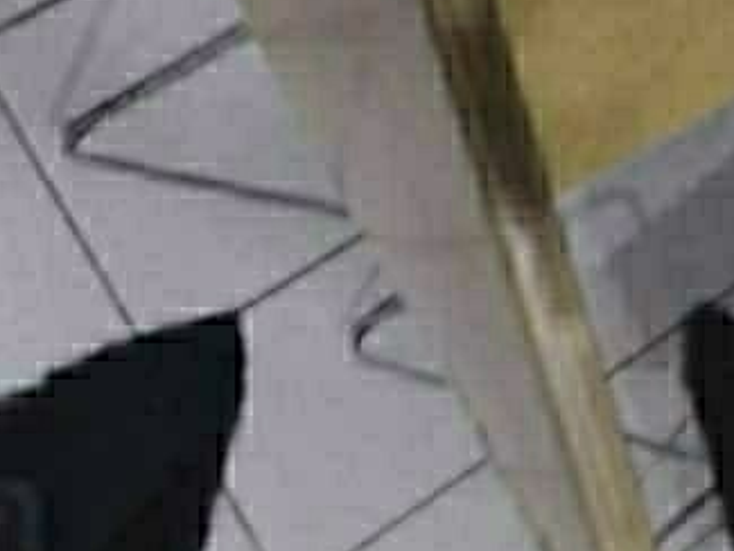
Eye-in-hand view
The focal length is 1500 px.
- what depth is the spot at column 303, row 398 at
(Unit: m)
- 1.138m
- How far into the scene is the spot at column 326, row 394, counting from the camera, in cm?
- 114.6cm
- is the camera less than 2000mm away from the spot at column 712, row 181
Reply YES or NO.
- YES
